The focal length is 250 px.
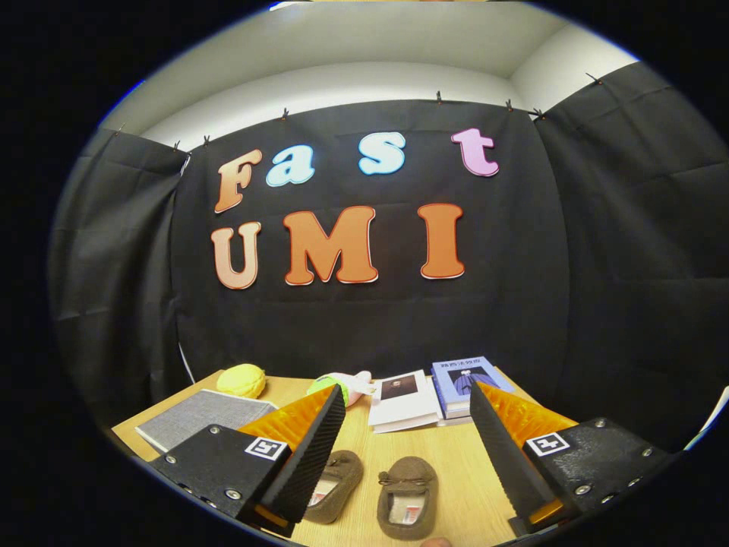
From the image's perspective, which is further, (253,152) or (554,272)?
(253,152)

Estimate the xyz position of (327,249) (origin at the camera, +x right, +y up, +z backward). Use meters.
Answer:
(-0.133, 0.098, -0.883)

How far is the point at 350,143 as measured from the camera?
89.2cm

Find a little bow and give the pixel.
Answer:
[388,479]

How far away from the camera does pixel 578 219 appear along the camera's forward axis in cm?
66.7

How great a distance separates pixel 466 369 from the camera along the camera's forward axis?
549 mm

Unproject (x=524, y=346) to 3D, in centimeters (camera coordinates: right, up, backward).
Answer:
(59.0, -31.4, -75.7)

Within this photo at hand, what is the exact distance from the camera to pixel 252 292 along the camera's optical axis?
3.079 ft

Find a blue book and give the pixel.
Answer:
[465,380]

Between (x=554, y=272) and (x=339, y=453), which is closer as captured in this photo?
(x=339, y=453)

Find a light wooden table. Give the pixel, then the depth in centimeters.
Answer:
(457, 456), 32.6 centimeters

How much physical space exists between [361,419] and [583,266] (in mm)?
953

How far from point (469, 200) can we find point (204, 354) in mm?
1421

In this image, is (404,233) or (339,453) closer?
(339,453)

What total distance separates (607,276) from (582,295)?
134mm

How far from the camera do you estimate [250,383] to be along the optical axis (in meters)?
0.636

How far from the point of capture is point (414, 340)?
0.830 m

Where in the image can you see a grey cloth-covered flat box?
(199,418)

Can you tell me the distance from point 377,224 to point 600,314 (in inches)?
35.69

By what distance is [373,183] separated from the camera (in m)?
0.867

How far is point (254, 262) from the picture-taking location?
940 millimetres
